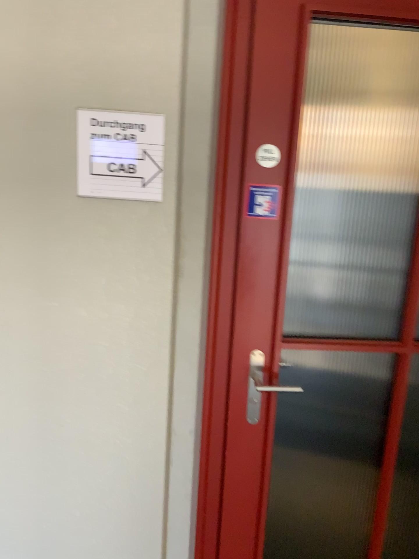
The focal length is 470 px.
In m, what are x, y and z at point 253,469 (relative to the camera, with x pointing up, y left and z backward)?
(-0.61, -0.14, -1.45)

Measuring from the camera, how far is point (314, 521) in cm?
155

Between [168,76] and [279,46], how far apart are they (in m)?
0.30

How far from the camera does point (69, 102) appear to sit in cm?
114

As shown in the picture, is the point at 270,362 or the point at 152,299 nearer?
the point at 152,299

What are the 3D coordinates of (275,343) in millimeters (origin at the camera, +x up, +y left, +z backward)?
(-202, -193, -1359)

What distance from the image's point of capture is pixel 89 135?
1158 millimetres

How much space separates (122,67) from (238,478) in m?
1.22

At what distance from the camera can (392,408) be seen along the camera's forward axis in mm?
1425

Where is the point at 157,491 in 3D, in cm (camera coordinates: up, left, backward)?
(-64, 15, -138)

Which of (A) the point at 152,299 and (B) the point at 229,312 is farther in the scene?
(B) the point at 229,312

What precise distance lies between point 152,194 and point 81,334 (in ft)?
1.40

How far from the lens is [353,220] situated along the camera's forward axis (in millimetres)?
4270

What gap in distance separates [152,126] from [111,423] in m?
0.82

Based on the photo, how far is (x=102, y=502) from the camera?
138 cm

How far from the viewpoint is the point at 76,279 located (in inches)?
48.7

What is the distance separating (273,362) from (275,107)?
72 cm

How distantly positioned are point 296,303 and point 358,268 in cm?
61

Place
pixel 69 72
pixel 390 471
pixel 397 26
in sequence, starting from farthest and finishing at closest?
1. pixel 390 471
2. pixel 397 26
3. pixel 69 72

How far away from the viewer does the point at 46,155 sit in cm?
117

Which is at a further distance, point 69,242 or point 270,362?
point 270,362

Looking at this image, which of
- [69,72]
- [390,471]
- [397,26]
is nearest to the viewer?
[69,72]

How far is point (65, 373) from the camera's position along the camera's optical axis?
1291 millimetres
